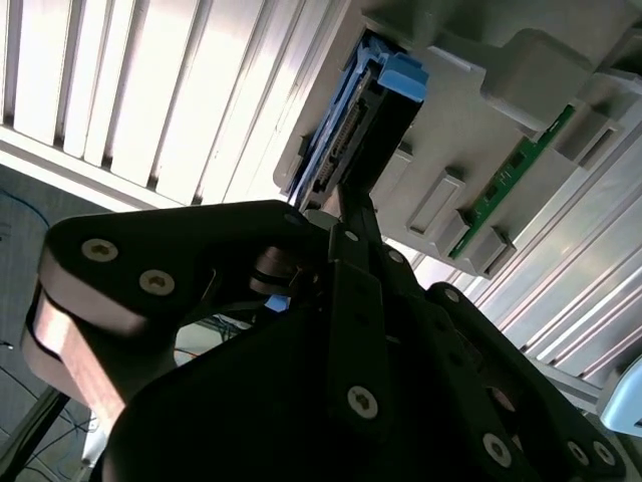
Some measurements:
1. Work out how far the point at x=297, y=268 is from the camera's viewpoint. Round it.
Estimated at 11cm.
2. Is the point at x=64, y=64 or the point at x=282, y=427 the nearer one?
That would be the point at x=282, y=427.
3. Nearer to camera: the point at x=179, y=58, or the point at x=391, y=260?
the point at x=391, y=260
4. Can you tell me whether the point at x=494, y=368 or the point at x=573, y=338 is closer to the camera?
The point at x=494, y=368 is in front.
